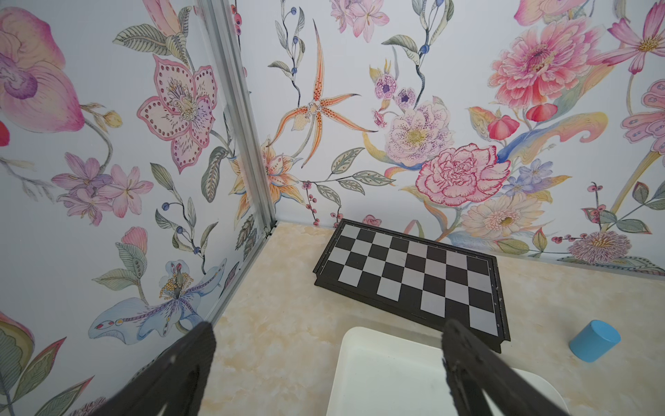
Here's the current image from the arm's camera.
Image vertical correction to aim the fingers at the white tray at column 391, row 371:
Down.
end effector to the small blue cylinder axial:
140 mm.
range to the chessboard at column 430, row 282 from gripper tips:
370 mm.
sideways move to the white tray:
Right: 90 mm.
range to the white tray:
336 mm.
